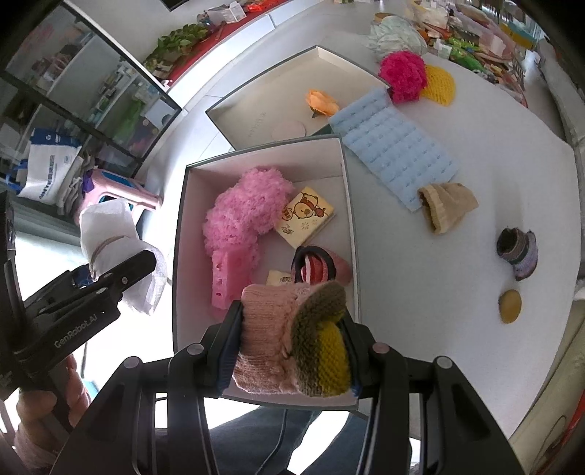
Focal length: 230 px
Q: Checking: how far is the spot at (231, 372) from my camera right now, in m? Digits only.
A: 0.075
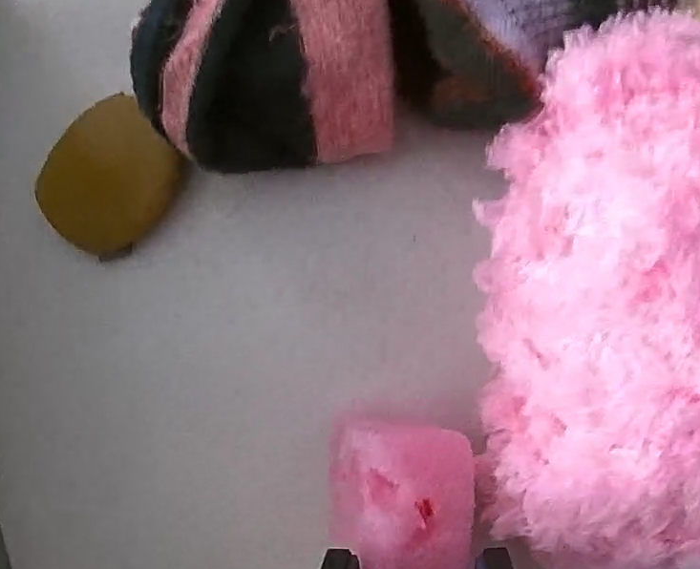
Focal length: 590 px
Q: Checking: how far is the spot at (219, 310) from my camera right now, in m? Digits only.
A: 0.162
